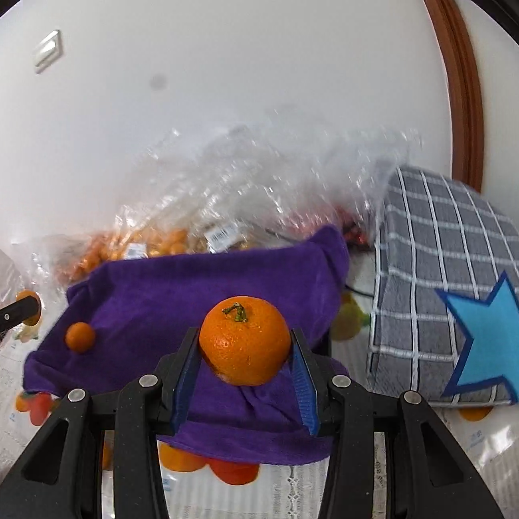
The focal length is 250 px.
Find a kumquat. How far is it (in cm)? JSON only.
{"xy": [80, 337], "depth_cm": 24.1}
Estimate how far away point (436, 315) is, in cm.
17.2
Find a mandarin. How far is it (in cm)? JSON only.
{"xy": [245, 347], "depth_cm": 9.9}
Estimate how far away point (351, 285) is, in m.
0.259
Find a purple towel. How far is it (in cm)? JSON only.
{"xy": [160, 288], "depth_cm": 32.5}
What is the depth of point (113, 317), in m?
0.296
